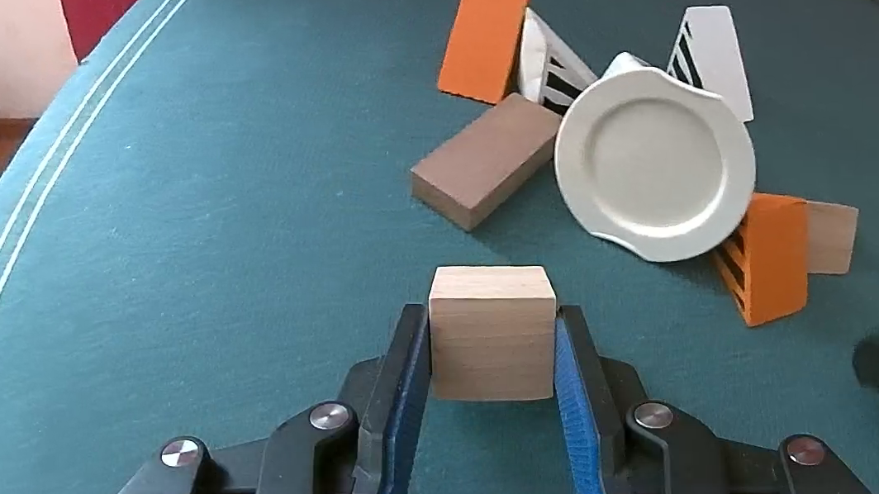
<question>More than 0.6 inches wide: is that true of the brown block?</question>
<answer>yes</answer>
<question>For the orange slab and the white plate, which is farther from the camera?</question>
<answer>I think the orange slab.</answer>
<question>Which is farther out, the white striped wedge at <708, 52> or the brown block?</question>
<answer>The white striped wedge is farther.</answer>
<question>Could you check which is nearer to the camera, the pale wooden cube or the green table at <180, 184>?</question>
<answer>The pale wooden cube, by the look of it.</answer>
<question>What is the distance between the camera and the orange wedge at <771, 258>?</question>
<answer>About 6.1 inches from the camera.</answer>
